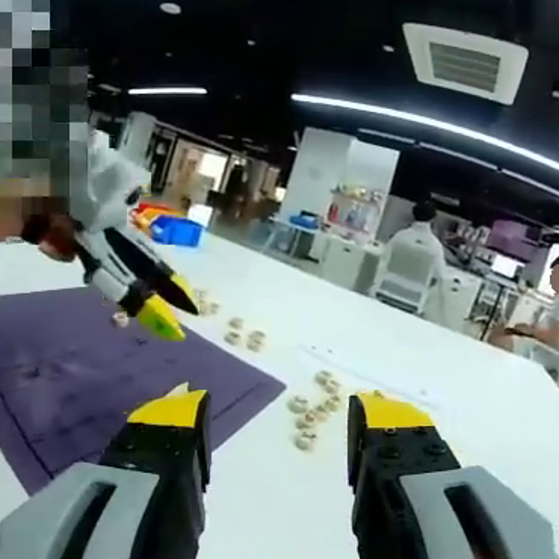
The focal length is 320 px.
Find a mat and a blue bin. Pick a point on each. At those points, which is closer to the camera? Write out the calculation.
Mat: pixel (76, 366), depth ≈ 30.8 cm
Blue bin: pixel (179, 230), depth ≈ 103.7 cm
Compare the depths: 30.8 < 103.7
Closer: mat
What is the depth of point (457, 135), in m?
3.902
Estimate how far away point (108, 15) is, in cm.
258.8
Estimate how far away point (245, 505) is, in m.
0.210
